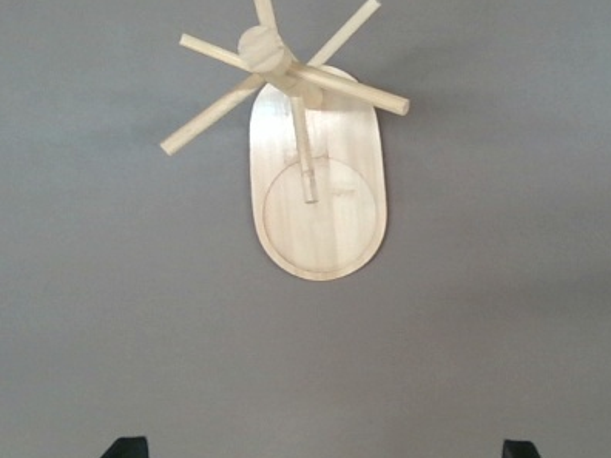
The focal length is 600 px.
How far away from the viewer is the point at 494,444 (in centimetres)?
64.9

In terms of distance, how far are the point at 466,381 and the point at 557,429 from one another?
118 mm

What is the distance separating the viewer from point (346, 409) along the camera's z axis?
66.3 cm

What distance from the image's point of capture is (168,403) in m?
0.69

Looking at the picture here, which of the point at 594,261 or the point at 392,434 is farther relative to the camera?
the point at 392,434

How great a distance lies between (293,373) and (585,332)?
0.32m

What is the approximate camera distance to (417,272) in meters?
0.64

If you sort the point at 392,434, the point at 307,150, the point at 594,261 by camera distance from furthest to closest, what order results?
1. the point at 392,434
2. the point at 594,261
3. the point at 307,150

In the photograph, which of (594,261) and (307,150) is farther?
(594,261)

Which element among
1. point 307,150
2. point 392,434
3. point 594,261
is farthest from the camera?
point 392,434

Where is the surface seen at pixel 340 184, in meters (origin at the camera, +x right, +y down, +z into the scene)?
(0.037, -0.046, 0.624)

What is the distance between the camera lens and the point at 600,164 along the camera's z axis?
23.59 inches

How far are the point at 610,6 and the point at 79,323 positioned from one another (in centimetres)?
65.4

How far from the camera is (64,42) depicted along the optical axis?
64.6 cm

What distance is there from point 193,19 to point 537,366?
1.700 ft

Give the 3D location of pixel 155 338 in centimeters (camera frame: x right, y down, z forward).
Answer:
(-16.5, 12.2, 67.6)

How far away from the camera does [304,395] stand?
2.187ft

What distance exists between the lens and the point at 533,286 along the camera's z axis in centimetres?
62.2

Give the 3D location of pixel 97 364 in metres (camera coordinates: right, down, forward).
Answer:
(-0.231, 0.153, 0.687)

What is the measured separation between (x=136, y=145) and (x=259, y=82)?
304 mm

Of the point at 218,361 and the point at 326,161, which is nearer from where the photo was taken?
the point at 326,161

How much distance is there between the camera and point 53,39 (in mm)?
646

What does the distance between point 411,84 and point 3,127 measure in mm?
430
